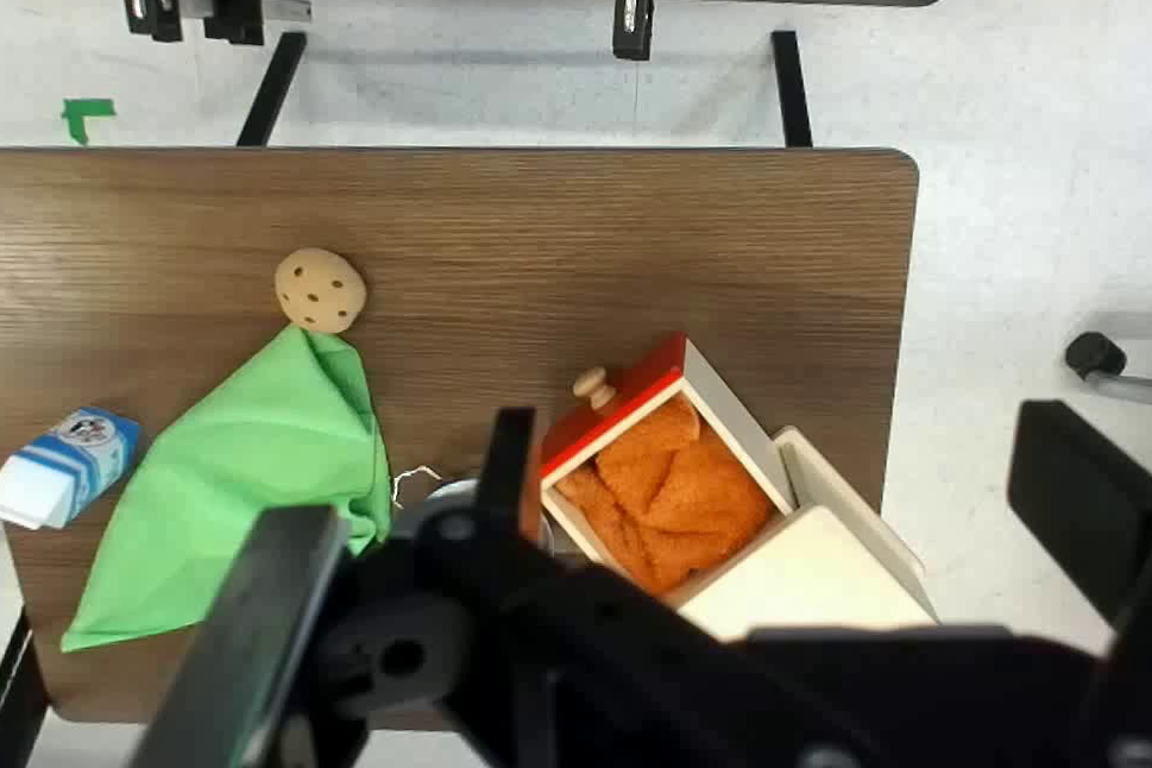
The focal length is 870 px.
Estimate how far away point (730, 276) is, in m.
0.541
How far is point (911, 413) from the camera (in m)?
1.298
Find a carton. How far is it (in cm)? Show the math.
Pixel: (73, 465)
Edge pixels: (4, 520), (124, 417)
Apparent span = sqrt((124 - 4)^2 + (520 - 417)^2) = 158 px
Actual span ≈ 9.4 cm
Depth = focal length * actual span / apparent span = 870 * 9.4 / 158 = 51.8 cm
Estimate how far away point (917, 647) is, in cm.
9.4
